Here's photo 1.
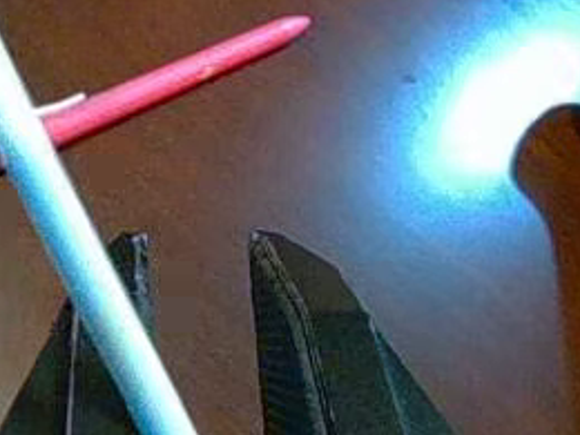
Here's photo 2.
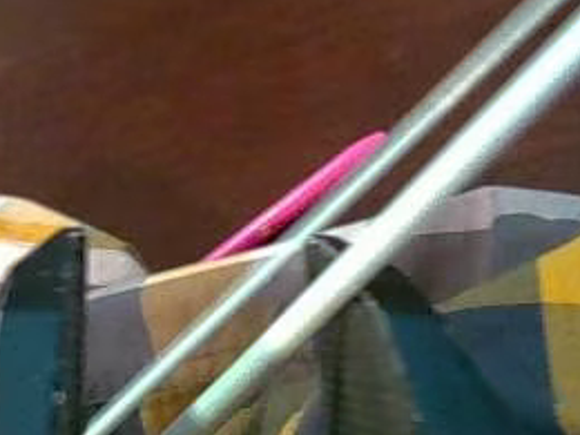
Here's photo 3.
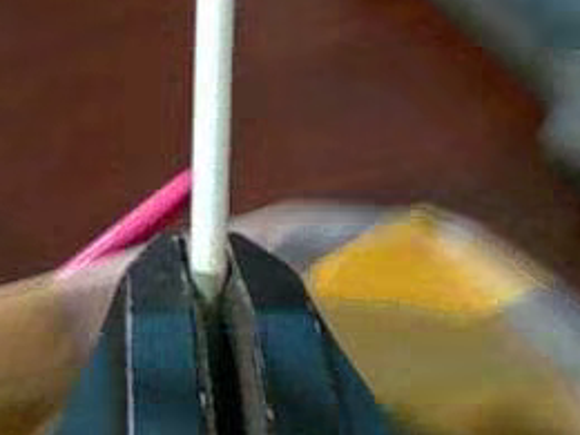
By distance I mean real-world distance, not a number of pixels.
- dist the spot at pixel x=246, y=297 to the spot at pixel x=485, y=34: 9.9 inches.
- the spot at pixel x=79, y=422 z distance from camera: 3.0 inches.
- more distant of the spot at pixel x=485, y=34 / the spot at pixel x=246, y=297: The spot at pixel x=485, y=34.
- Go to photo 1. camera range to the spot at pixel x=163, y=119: 10.9 inches.
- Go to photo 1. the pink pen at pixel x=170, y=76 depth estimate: 11.1 inches.
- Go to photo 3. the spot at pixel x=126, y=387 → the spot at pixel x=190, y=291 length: 0.7 inches.
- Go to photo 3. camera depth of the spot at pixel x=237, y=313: 3.6 inches.
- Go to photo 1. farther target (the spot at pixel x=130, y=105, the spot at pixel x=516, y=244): The spot at pixel x=516, y=244.
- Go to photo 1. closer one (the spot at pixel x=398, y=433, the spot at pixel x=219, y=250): The spot at pixel x=398, y=433.
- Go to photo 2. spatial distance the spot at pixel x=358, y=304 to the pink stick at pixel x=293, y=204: 10.5 inches.
